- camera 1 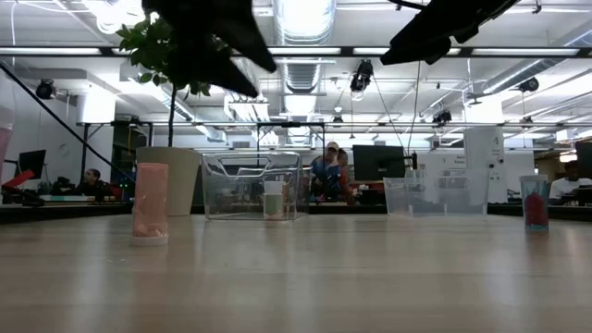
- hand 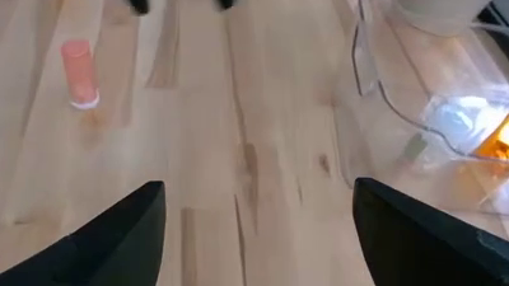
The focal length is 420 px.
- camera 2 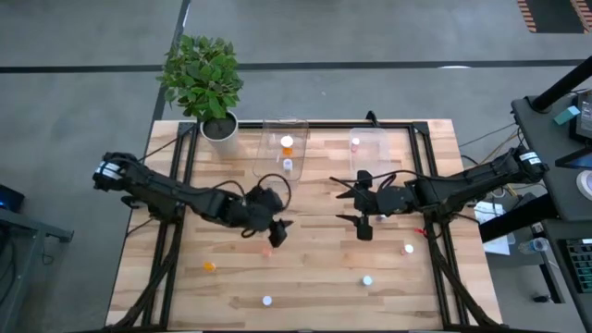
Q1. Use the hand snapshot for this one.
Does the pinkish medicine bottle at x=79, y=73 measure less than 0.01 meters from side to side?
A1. No

